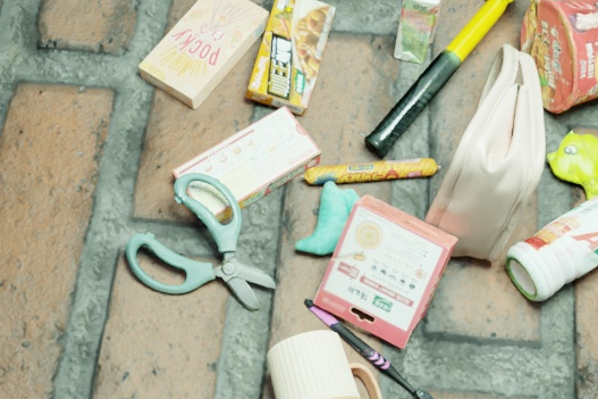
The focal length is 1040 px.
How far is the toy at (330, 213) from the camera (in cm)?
117.5
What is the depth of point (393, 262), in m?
1.10
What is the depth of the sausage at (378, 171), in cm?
121.0
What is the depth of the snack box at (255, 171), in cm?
120.2
